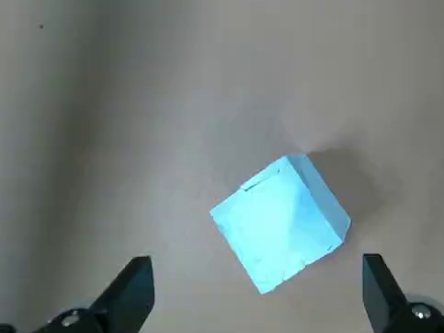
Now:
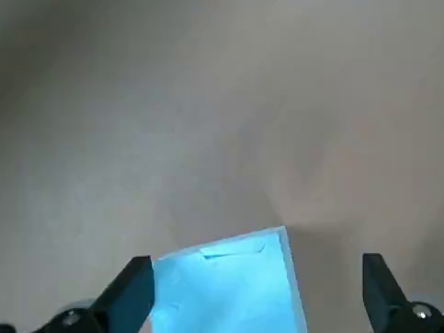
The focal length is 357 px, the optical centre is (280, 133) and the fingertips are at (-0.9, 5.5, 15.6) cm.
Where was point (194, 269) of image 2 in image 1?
[241, 200]
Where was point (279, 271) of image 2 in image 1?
[298, 185]
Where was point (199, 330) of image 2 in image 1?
[261, 243]
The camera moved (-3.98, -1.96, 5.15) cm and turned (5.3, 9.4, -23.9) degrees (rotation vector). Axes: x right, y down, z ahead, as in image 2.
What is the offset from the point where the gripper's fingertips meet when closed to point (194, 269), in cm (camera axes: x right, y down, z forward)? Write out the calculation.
In image 1: (241, 200)
Lens distortion: small
Corrected for the turn = (241, 200) rotated by (-5.3, -9.4, 23.9) degrees = (148, 202)
Parallax in y = 202 - 269 = -67 px
Pixels from centre = 202 - 133 = 69 px
Depth = (focal length * move down - pixels from centre * move ahead) / parallax = (357 * (-1.96) - 69 * 5.15) / (-67) = (-699.72 - 355.35) / (-67) = -1055.07 / (-67) = 15.7 cm
Right of the camera = (x - centre x) * depth / focal length = (194 - 280) * 15.7 / 357 = -3.8 cm
Down from the camera = (y - centre y) * depth / focal length = (269 - 133) * 15.7 / 357 = 6.0 cm
Offset = (right, down, depth) - fingertips = (-3.8, 6.0, 15.7) - (-0.9, 5.5, 15.6) = (-2.9, 0.5, 0.1) cm
Would the fingertips close on that exact spot? maybe
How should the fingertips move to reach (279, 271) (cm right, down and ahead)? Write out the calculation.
In image 1: (298, 185)
Lens distortion: small
Corrected for the turn = (298, 185) rotated by (-5.3, -9.4, 23.9) degrees = (210, 210)
Parallax in x = 210 - 279 = -69 px
Pixels from centre = 210 - 280 = -70 px
Depth = (focal length * move right - pixels from centre * move ahead) / parallax = (357 * (-3.98) - (-70) * 5.15) / (-69) = (-1420.86 - (-360.5)) / (-69) = -1060.36 / (-69) = 15.4 cm
Right of the camera = (x - centre x) * depth / focal length = (279 - 280) * 15.4 / 357 = 0.0 cm
Down from the camera = (y - centre y) * depth / focal length = (271 - 133) * 15.4 / 357 = 6.0 cm
Offset = (right, down, depth) - fingertips = (0.0, 6.0, 15.4) - (-0.9, 5.5, 15.6) = (0.9, 0.5, -0.2) cm
Would the fingertips close on that exact spot? yes
